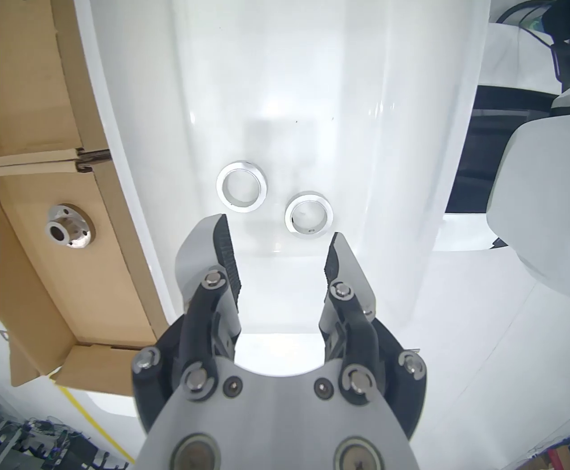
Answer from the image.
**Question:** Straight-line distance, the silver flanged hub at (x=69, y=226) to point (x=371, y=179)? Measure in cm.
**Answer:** Approx. 32.9 centimeters

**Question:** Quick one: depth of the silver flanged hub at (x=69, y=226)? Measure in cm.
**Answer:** Approx. 21.9 centimeters

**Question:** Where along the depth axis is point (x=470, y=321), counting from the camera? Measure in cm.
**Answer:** Approx. 125.6 centimeters

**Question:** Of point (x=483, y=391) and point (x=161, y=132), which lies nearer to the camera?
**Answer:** Point (x=161, y=132)

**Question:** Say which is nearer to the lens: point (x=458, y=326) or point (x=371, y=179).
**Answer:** Point (x=371, y=179)

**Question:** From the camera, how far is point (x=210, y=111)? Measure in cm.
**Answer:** Approx. 18.8 centimeters

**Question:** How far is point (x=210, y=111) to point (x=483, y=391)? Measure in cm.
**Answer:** Approx. 262.4 centimeters

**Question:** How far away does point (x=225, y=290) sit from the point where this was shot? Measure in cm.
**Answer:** Approx. 8.5 centimeters

